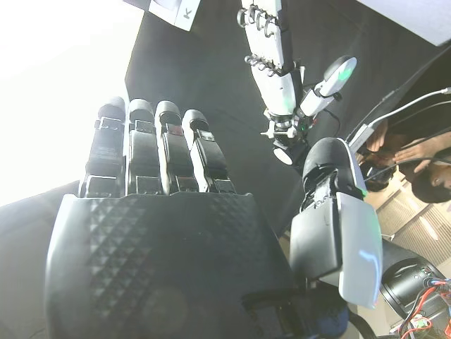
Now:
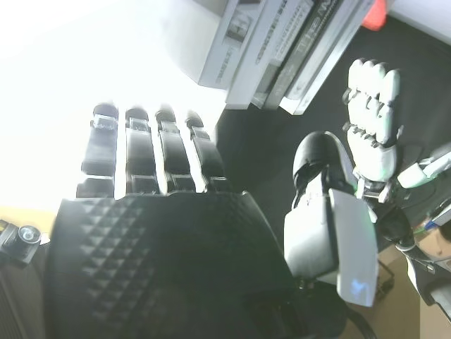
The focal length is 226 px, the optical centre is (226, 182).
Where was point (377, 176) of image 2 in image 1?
[284, 111]
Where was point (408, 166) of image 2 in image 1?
[305, 94]
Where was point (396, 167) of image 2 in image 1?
[296, 97]
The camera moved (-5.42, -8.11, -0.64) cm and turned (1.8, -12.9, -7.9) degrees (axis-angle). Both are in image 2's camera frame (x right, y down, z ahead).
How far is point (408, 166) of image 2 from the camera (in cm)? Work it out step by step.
Match in image 1: (305, 94)
Lens distortion: too large to triangulate
Depth ≈ 32.5 cm
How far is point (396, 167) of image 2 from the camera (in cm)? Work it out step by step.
Match in image 1: (296, 97)
Lens distortion: too large to triangulate
Depth ≈ 33.5 cm
